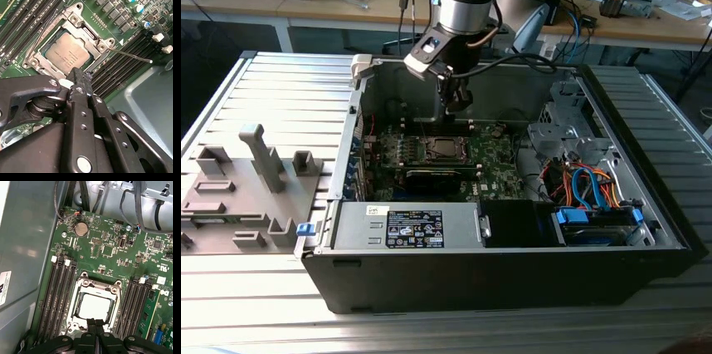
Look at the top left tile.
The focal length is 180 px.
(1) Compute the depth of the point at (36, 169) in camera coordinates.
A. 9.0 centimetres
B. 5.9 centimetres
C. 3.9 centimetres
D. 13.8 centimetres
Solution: B. 5.9 centimetres
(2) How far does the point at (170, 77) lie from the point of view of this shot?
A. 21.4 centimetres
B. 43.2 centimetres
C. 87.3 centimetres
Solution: A. 21.4 centimetres
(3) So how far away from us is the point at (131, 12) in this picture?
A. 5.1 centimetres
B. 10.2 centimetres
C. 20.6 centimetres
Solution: C. 20.6 centimetres
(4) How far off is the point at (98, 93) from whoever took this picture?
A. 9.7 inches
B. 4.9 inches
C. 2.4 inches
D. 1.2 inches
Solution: A. 9.7 inches
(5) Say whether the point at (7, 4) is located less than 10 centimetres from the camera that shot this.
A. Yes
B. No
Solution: B. No
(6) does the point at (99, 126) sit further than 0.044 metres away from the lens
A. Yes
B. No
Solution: A. Yes
